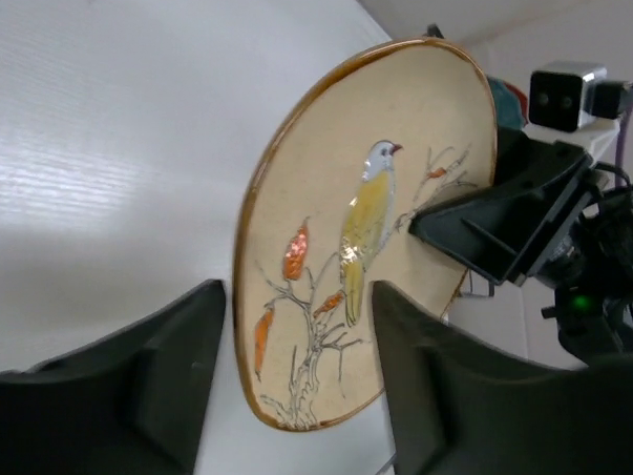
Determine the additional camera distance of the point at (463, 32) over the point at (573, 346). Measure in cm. 53.6 centimetres
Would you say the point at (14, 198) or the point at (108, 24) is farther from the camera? the point at (108, 24)
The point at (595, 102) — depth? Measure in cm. 27.8 centimetres
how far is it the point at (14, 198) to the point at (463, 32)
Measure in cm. 90.5 centimetres
